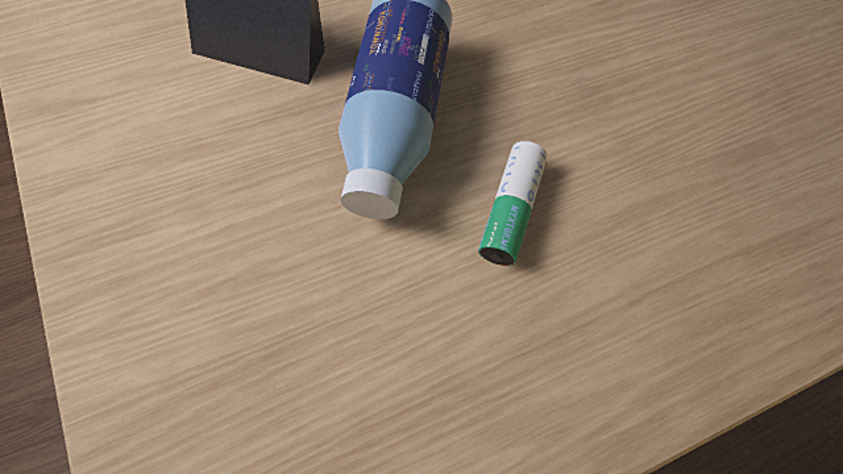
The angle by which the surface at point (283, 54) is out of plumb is 23°.
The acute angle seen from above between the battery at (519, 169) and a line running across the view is 71°.
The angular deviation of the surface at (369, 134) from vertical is 61°.
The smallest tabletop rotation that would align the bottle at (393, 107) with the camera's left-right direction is 81°.
